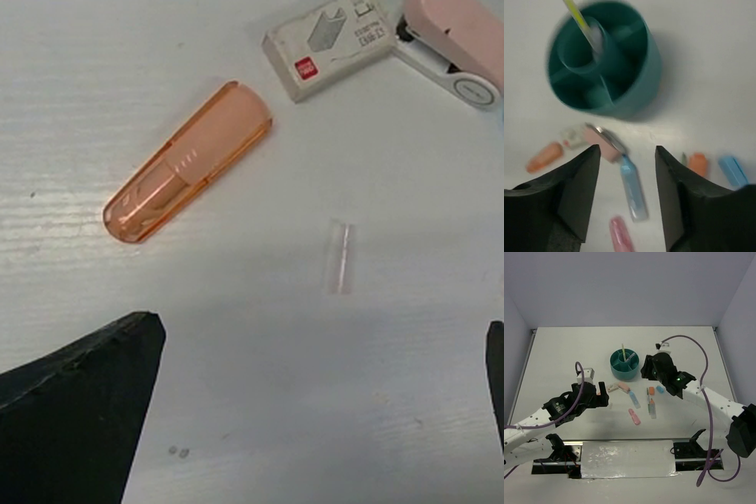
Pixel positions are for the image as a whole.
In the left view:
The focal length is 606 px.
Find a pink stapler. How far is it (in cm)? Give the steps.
Pixel: (459, 36)
Edges: (432, 80), (482, 3)
Apparent size = √((482 − 432)² + (80 − 3)²) = 92 px
Physical size ≈ 4.1 cm
Distance = focal length × physical size ÷ apparent size = 606 × 4.1 ÷ 92 = 27.0 cm
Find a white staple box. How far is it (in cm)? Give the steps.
Pixel: (328, 44)
Edges: (275, 70), (384, 13)
Apparent size = √((384 − 275)² + (70 − 13)²) = 123 px
Physical size ≈ 5.6 cm
Distance = focal length × physical size ÷ apparent size = 606 × 5.6 ÷ 123 = 27.6 cm
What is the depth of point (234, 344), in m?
0.272
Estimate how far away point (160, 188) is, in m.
0.251
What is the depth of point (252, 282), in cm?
27.4
